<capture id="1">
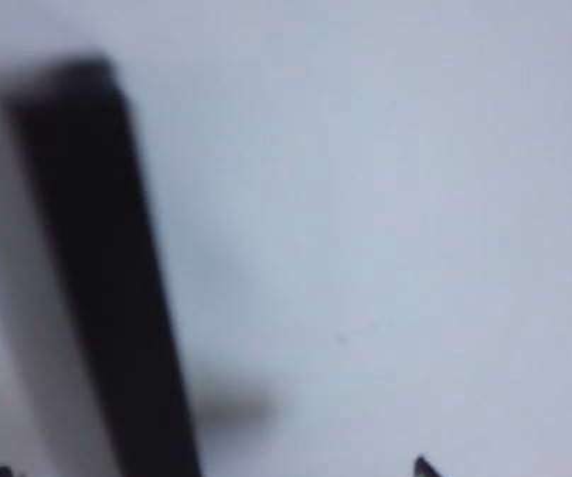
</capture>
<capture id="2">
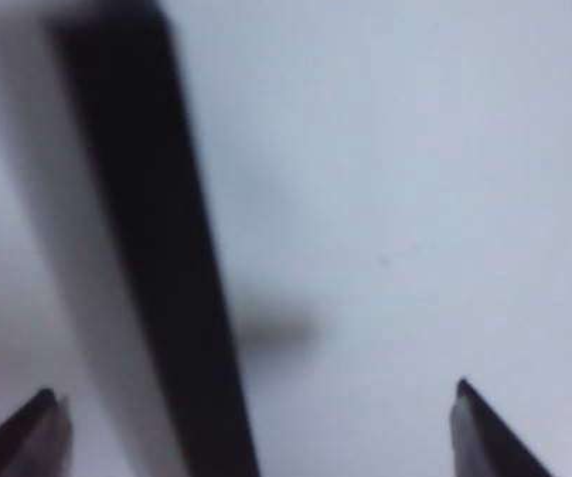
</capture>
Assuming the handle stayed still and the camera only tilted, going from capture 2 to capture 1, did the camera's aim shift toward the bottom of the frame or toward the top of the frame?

toward the top of the frame

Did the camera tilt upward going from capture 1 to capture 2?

no

